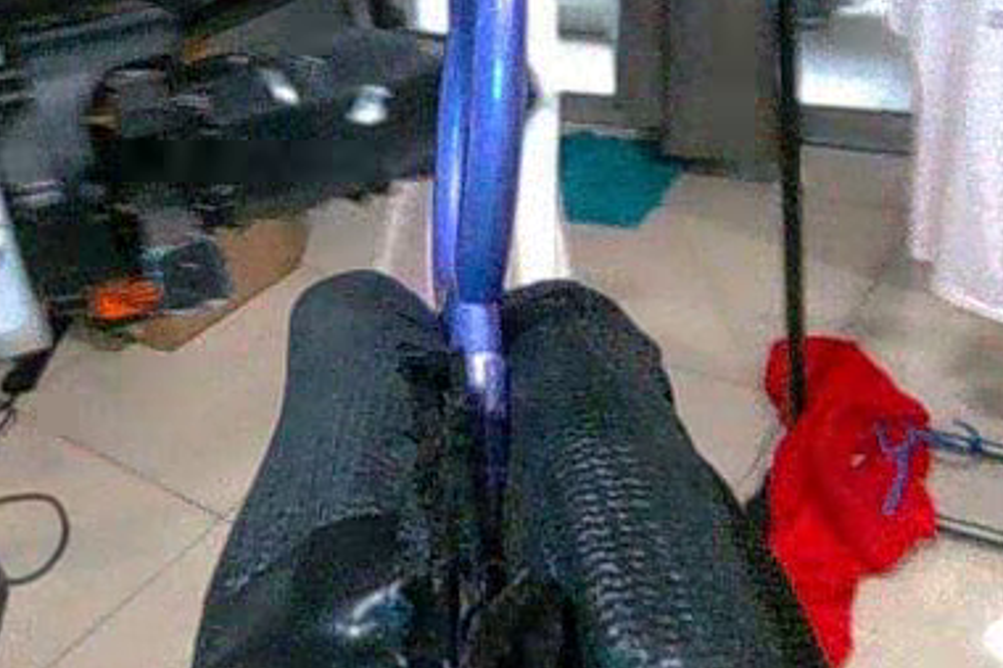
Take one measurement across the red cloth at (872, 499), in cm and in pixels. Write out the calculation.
True size ~ 15.6 cm
Edges: (772, 505), (930, 497)
Apparent size = sqrt((930 - 772)**2 + (505 - 497)**2) = 158 px
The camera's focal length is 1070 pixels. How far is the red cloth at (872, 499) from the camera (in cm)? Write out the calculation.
Distance = focal length * true size / apparent size = 1070 * 15.6 / 158 = 105.6 cm
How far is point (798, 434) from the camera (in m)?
1.151
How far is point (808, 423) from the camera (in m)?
1.151
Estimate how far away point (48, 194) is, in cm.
18.1
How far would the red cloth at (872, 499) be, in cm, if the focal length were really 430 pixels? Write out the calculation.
Distance = focal length * true size / apparent size = 430 * 15.6 / 158 = 42.5 cm
